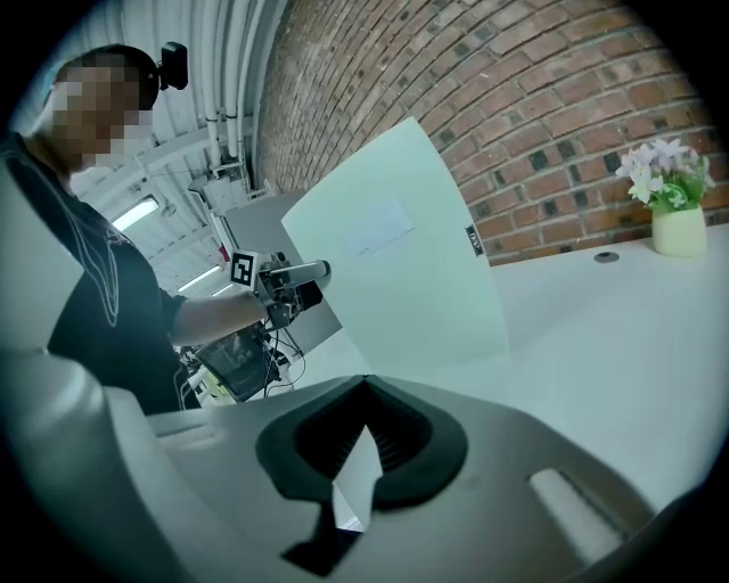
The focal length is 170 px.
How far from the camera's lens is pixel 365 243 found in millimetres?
229

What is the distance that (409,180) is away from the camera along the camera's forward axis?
0.595 ft

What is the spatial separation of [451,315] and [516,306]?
19.5 cm

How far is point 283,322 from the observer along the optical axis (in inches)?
11.56

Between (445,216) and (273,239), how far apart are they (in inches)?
34.90

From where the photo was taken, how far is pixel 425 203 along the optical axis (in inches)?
7.28

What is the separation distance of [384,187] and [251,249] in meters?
0.830

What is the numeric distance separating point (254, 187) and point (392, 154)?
8.865 feet

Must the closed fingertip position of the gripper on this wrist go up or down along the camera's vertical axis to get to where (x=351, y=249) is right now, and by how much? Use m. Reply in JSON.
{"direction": "up", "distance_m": 0.113}

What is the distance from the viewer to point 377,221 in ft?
0.698

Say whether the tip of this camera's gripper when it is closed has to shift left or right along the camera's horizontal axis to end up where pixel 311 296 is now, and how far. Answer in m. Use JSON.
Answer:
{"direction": "left", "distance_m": 0.093}

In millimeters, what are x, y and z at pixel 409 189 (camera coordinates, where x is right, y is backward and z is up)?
(56, -186, 123)

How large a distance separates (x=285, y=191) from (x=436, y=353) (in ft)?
5.448

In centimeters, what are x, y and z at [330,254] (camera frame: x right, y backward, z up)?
(-4.8, -25.3, 5.6)

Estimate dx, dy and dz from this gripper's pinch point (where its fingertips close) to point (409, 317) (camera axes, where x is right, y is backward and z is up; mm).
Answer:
(72, -127, 18)

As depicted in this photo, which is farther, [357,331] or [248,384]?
[248,384]

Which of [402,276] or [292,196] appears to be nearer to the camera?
[402,276]

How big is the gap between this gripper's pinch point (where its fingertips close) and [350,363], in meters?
0.341

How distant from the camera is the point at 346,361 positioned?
1.441 ft

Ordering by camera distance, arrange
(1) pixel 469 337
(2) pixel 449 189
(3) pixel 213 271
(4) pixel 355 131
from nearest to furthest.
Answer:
(2) pixel 449 189 → (1) pixel 469 337 → (4) pixel 355 131 → (3) pixel 213 271

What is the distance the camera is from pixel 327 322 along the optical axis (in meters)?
0.951

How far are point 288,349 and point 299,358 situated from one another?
0.241ft

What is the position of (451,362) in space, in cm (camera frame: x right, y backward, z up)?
(13.2, -22.9, -10.5)

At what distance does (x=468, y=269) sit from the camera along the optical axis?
18.4 centimetres

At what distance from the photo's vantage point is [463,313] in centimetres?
20.1

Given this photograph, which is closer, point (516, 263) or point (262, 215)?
point (516, 263)

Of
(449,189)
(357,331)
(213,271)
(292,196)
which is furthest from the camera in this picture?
(213,271)
